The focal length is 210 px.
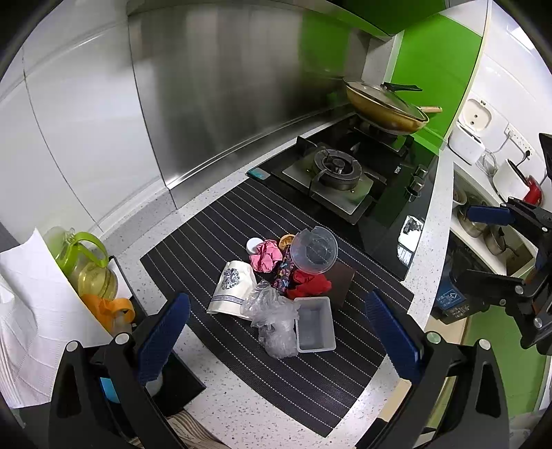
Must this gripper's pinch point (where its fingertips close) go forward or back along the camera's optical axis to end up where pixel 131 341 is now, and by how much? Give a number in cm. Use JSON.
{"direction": "back", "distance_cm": 7.2}

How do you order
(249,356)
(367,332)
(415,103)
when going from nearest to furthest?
(249,356) < (367,332) < (415,103)

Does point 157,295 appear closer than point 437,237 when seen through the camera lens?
Yes

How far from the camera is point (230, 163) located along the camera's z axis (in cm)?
46.5

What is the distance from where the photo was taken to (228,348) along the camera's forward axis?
0.891ft

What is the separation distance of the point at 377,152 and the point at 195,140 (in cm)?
55.0

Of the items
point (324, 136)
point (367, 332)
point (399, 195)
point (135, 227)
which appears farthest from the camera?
point (324, 136)

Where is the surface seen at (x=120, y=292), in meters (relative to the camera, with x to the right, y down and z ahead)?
(-0.279, 0.105, 0.290)

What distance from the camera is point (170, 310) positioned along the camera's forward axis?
84 millimetres

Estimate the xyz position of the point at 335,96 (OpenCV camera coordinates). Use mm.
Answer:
(215, -508, 646)

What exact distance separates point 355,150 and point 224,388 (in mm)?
600

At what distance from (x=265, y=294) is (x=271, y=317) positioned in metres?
0.032

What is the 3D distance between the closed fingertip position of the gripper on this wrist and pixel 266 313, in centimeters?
15.4

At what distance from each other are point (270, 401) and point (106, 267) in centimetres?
34.9

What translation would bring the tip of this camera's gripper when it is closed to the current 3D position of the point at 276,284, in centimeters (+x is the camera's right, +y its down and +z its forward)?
(-0.1, 4.1, 18.0)

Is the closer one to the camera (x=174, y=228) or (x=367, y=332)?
(x=367, y=332)

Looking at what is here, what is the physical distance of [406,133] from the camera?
0.556m

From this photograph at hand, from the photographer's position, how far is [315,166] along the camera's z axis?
0.465 meters

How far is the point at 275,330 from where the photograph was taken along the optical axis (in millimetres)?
269

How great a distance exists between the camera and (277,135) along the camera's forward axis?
21.06 inches

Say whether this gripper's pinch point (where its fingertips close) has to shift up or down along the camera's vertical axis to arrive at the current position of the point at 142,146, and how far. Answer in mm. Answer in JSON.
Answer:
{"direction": "up", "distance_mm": 179}

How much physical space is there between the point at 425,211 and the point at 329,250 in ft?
1.244

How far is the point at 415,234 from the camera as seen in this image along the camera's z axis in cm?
41.6

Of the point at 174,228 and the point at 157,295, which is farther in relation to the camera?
the point at 174,228

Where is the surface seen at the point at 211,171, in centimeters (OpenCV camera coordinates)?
(-14.4, -13.6, 43.3)

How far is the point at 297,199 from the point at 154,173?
296 millimetres

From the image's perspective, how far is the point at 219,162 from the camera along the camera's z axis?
17.19 inches
